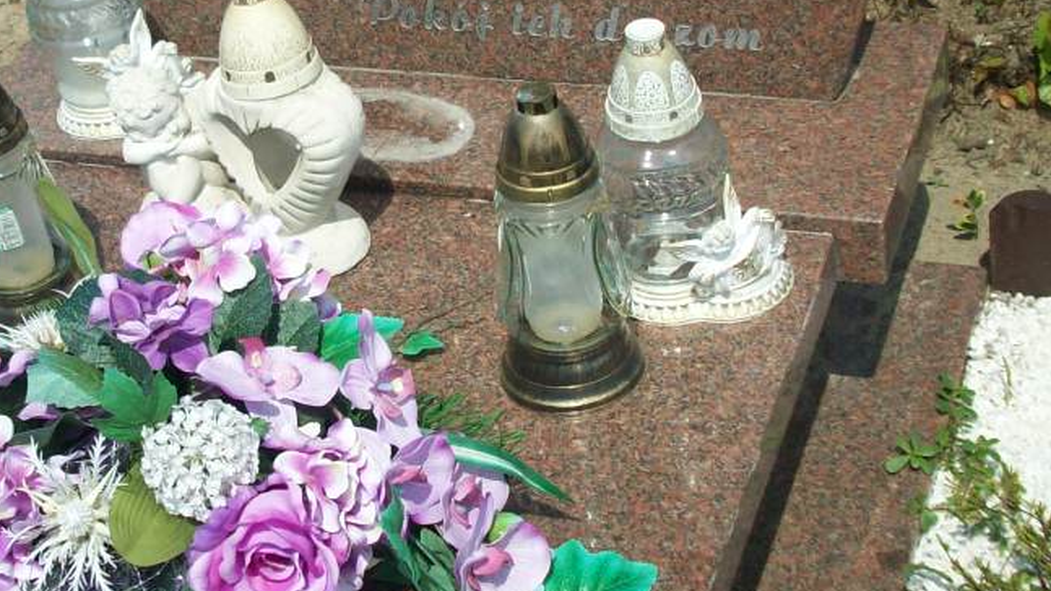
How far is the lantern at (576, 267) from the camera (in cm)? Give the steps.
Edge pixels: (551, 86), (562, 412)
True span: about 27.3 cm
Apparent span = sqrt((562 - 551)^2 + (412 - 86)^2) = 326 px
Focal length: about 2220 px
Depth = focal length * true span / apparent span = 2220 * 27.3 / 326 = 185.9 cm
